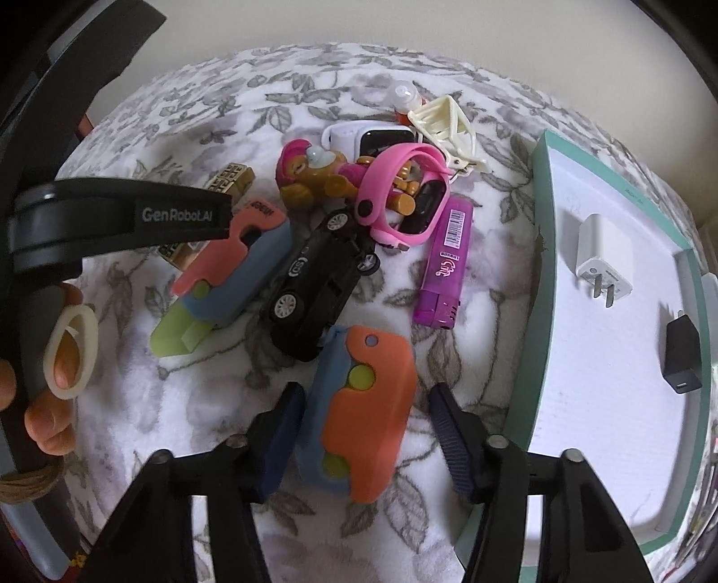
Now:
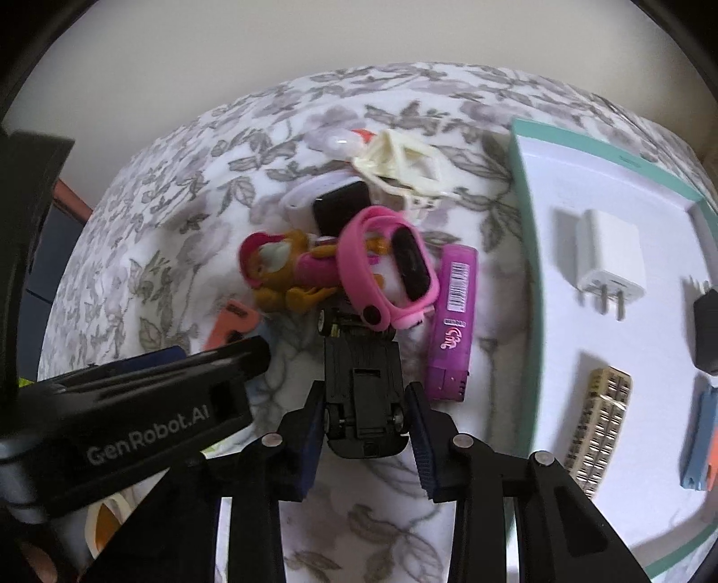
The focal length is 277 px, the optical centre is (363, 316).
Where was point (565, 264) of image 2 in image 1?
[567, 254]
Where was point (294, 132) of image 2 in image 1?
[339, 83]
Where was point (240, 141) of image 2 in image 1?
[281, 79]
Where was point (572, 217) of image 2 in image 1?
[576, 220]
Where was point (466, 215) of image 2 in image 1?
[489, 190]
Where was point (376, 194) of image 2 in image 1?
hidden
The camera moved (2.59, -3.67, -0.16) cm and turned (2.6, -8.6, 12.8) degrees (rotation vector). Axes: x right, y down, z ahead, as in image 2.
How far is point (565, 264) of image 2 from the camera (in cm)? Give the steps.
Same point in image 1: (567, 254)
Lens distortion: too large to triangulate
Depth by eye ≈ 12.5 cm
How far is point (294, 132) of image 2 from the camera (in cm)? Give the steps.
Same point in image 1: (339, 83)
Lens distortion: too large to triangulate
Depth by eye ≈ 22.6 cm
